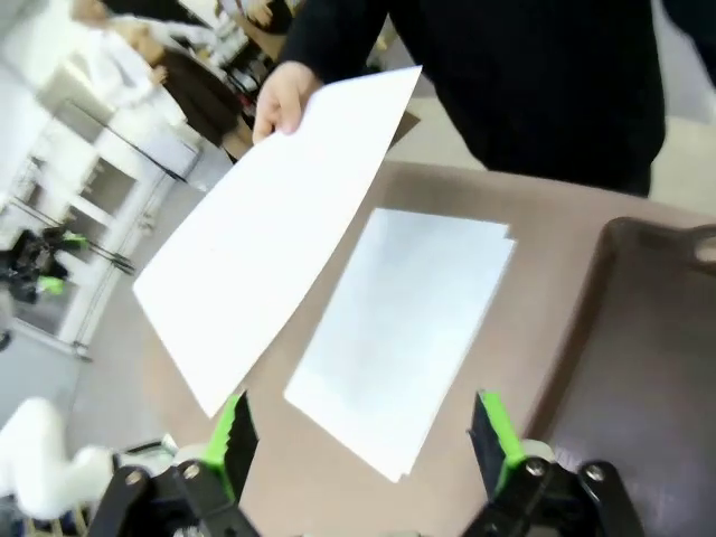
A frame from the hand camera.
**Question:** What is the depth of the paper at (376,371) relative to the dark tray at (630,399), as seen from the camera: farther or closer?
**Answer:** Farther

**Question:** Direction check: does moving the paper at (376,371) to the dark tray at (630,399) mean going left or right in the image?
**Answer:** Right

